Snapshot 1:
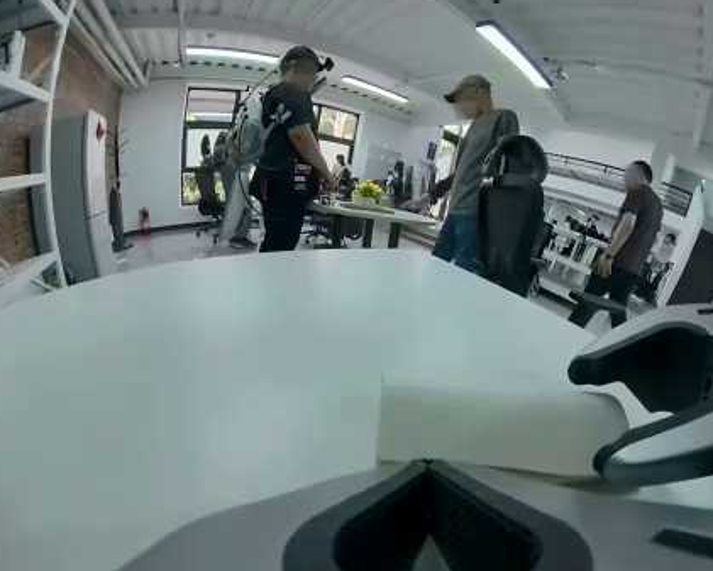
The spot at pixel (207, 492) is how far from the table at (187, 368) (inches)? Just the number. 4.0
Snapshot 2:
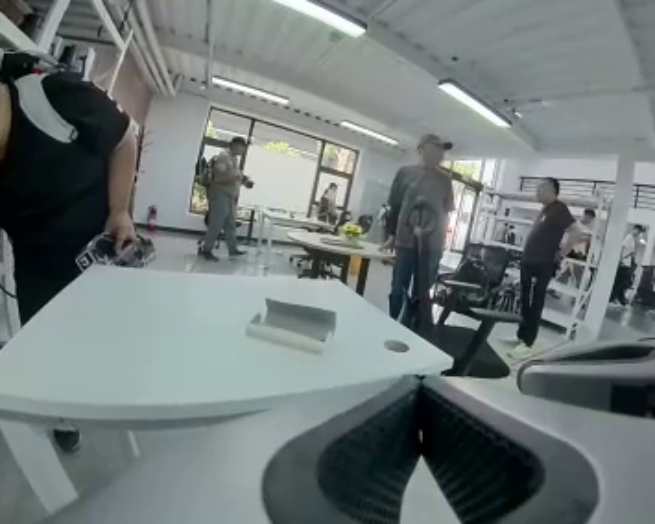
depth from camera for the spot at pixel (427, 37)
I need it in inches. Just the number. 84.8
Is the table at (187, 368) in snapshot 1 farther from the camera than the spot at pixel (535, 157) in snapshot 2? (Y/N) N
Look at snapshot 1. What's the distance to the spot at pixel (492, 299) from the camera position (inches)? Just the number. 13.9
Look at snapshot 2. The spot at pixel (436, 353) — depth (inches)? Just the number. 22.3
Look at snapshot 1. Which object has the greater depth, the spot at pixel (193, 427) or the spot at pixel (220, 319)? spot at pixel (220, 319)
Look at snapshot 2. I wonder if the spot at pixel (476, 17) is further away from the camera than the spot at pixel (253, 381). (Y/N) Y
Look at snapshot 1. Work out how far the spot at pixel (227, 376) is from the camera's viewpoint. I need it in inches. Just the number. 6.6
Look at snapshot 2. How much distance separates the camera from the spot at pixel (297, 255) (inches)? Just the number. 188.4
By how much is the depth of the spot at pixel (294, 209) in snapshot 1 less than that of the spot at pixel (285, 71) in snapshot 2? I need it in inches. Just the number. 86.7
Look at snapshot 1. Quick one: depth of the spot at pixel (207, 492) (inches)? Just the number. 3.6
